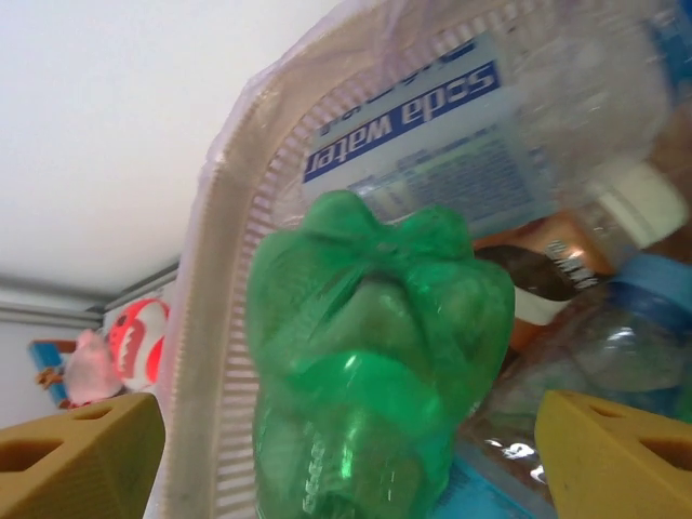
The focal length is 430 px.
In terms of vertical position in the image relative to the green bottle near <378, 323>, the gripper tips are further down.
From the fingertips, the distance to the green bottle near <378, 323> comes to 2 centimetres.
